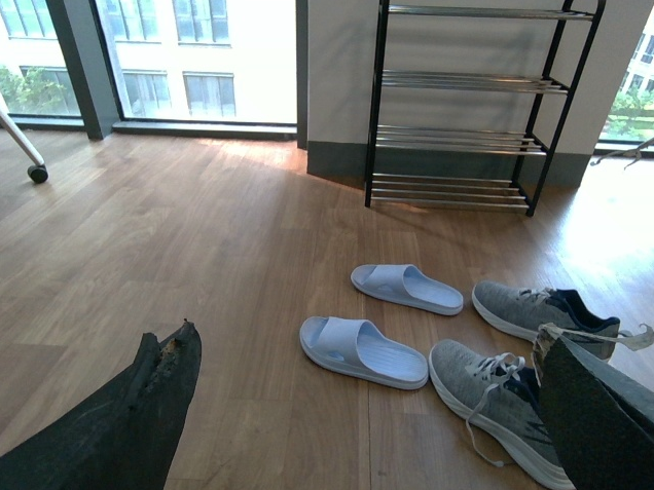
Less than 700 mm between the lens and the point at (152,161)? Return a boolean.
False
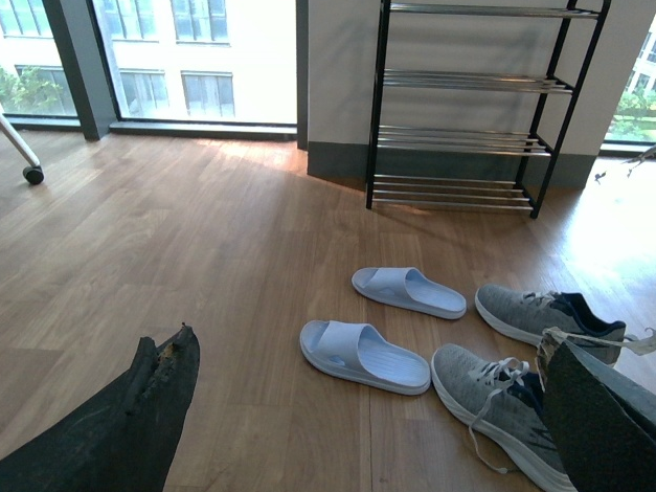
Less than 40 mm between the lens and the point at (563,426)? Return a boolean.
False
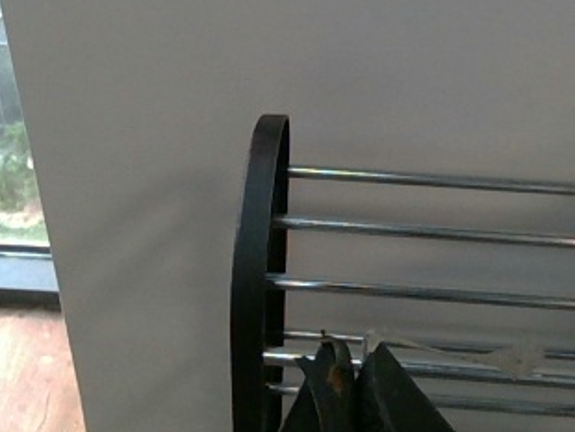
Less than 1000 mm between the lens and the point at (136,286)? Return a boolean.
True
